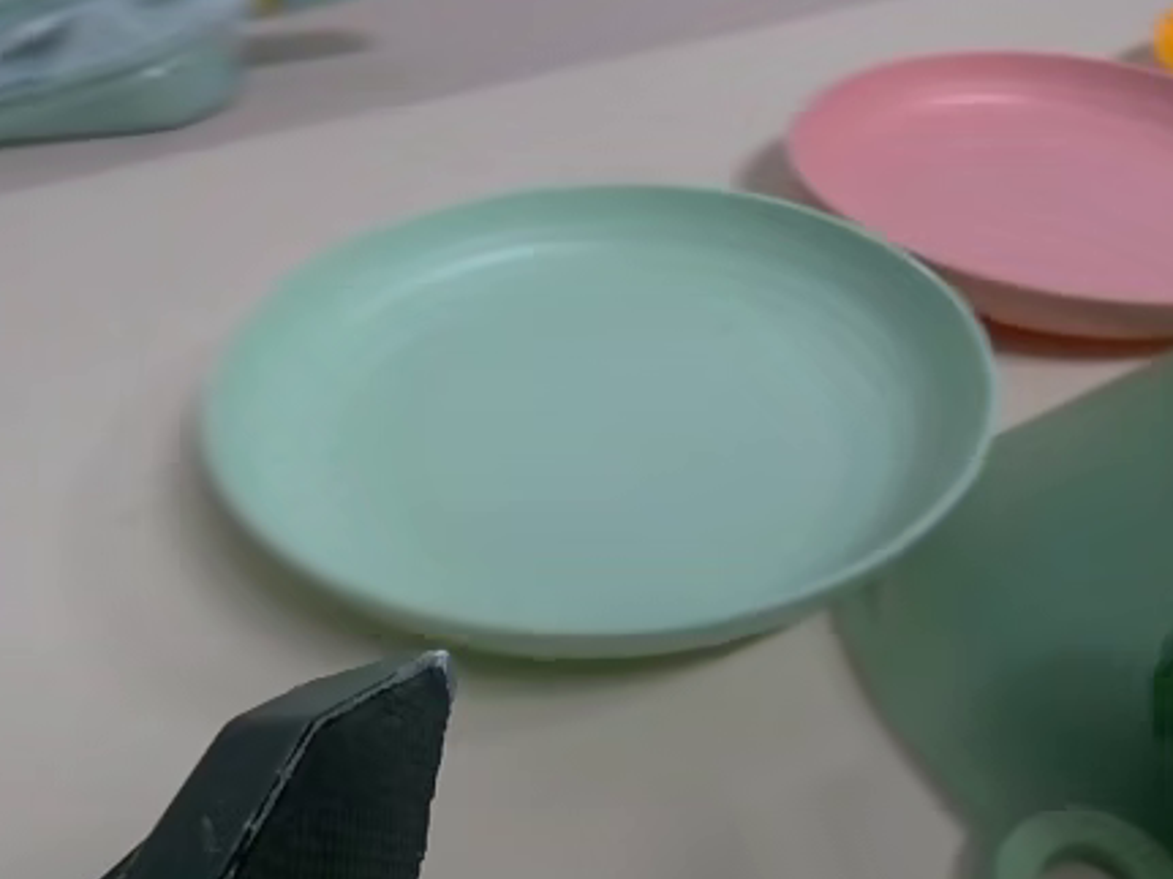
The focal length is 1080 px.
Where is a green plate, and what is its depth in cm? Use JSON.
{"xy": [591, 415], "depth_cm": 28.8}
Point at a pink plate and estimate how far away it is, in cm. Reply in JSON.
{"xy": [1079, 186], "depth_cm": 39.0}
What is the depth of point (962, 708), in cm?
22.3
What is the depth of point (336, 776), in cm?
7.6
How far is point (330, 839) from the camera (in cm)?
7.5
